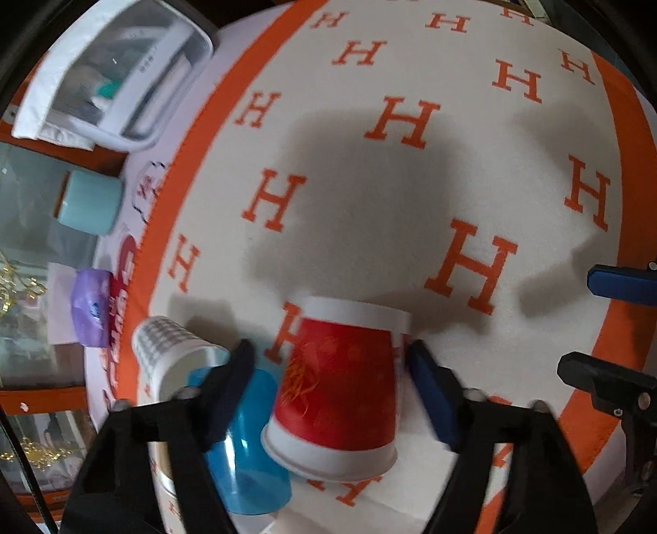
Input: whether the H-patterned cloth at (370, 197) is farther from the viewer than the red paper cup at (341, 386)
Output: yes
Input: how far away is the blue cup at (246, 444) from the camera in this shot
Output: 4.8 inches
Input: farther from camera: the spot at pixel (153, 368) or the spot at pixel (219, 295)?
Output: the spot at pixel (219, 295)
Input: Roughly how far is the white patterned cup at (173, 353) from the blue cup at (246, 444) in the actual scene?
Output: 2.9 inches
